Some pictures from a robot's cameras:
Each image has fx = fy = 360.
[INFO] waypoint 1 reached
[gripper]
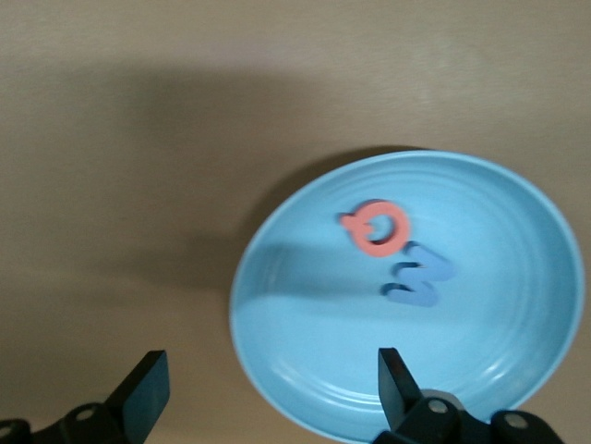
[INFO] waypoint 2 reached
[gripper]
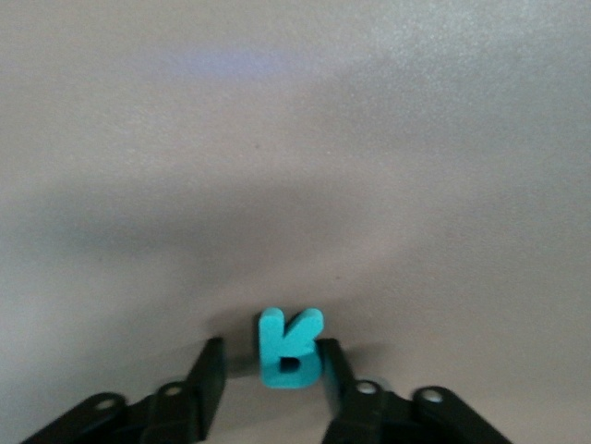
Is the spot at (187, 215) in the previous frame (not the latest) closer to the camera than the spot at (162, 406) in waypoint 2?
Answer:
no
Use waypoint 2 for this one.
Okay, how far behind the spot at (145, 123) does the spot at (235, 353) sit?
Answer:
around 23mm
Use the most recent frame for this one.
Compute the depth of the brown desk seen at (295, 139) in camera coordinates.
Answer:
around 133mm
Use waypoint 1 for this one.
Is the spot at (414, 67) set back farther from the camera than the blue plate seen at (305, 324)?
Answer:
no
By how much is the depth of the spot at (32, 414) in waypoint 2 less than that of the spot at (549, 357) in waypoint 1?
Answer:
42mm
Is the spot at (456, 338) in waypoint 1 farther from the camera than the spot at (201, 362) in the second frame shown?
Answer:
yes
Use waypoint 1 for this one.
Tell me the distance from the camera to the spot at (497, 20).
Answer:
around 172mm
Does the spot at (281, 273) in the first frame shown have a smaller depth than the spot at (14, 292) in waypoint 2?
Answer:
no
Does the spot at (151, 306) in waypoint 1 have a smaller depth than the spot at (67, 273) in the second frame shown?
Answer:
no
